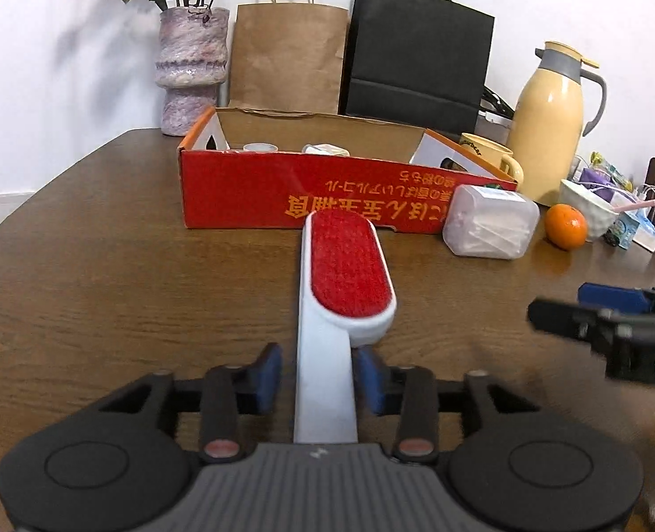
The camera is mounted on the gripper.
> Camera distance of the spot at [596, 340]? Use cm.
Approximately 10.7 cm.
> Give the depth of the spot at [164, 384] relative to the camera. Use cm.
8.3 cm.
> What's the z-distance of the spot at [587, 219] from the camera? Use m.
The camera is 0.387 m from the spot at [587, 219].
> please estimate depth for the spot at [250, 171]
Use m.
0.242 m or so.
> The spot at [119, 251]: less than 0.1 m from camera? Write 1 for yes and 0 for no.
0
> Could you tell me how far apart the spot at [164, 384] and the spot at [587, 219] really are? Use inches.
Around 21.6 in, point to point.
